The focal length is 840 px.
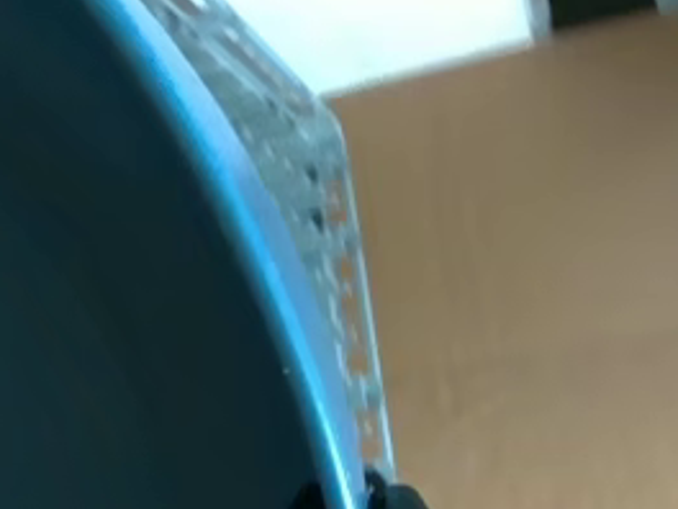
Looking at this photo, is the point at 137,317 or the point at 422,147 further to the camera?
the point at 422,147

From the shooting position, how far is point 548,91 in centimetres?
117.4

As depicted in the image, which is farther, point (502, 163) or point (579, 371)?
point (502, 163)

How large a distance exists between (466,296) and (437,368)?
105mm

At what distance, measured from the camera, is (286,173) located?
36.60 inches

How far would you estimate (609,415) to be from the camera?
3.480ft

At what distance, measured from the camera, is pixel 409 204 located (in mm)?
1194

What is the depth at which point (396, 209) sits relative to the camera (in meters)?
1.198

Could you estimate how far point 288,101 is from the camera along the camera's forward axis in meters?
0.894

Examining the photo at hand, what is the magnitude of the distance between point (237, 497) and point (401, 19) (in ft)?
3.376

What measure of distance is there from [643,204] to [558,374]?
0.830ft

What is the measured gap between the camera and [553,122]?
3.818 ft

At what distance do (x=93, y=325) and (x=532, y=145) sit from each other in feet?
3.615

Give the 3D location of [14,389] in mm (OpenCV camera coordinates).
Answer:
(-48, 20, 125)

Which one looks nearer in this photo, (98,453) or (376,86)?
(98,453)

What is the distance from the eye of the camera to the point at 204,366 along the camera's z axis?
11.2cm

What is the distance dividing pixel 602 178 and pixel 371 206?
0.323 metres

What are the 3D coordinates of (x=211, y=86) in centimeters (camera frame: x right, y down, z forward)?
(-11.6, -15.5, 76.3)

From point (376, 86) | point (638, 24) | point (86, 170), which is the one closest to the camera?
point (86, 170)

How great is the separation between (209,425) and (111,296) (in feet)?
0.073

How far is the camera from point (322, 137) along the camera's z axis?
99.2cm

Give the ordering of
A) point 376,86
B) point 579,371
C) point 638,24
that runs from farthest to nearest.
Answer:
point 376,86 → point 638,24 → point 579,371

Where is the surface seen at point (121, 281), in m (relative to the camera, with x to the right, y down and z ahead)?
(-0.030, 0.004, 0.115)
